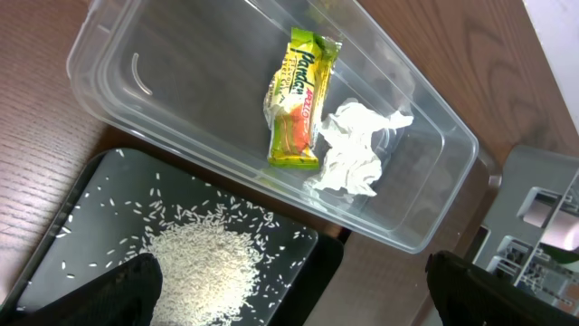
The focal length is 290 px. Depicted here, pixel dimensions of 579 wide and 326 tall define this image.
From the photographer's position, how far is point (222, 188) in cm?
28.5

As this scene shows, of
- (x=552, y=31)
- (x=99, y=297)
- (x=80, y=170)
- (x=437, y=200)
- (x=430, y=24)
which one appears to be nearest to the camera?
(x=99, y=297)

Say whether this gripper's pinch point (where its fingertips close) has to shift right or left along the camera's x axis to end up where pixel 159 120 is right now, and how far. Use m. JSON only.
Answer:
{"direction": "left", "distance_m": 0.107}

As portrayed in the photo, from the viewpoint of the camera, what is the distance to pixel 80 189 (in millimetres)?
227

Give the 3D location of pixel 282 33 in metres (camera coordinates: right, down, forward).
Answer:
(-0.009, -0.122, 0.275)

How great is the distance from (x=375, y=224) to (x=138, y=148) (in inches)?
9.50

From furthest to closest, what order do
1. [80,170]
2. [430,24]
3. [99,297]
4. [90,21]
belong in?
[430,24]
[80,170]
[90,21]
[99,297]

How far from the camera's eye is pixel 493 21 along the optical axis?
0.42m

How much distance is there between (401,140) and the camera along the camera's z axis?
359 mm

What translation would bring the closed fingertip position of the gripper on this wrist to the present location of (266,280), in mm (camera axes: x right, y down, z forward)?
(-29, 103, 249)

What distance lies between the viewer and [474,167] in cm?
49.2

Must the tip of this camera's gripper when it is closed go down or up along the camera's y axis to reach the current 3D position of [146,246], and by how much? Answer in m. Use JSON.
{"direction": "down", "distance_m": 0.041}

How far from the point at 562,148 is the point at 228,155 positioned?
0.77 meters

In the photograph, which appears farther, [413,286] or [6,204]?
[413,286]

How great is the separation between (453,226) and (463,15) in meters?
0.34

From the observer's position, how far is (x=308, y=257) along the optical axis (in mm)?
365

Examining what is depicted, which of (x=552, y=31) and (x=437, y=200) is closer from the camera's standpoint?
(x=437, y=200)

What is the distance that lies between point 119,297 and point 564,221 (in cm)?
66.5

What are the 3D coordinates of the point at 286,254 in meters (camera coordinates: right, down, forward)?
(-0.007, 0.106, 0.347)

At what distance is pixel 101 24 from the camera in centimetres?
20.4

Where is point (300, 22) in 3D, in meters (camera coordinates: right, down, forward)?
(0.008, -0.135, 0.279)

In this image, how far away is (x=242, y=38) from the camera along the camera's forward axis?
258mm

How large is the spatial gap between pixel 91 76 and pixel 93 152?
0.191ft

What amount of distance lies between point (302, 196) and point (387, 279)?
0.25 meters

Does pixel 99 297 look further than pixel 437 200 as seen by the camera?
No

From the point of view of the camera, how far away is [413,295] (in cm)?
51.9

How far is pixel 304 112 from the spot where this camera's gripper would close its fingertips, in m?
0.18
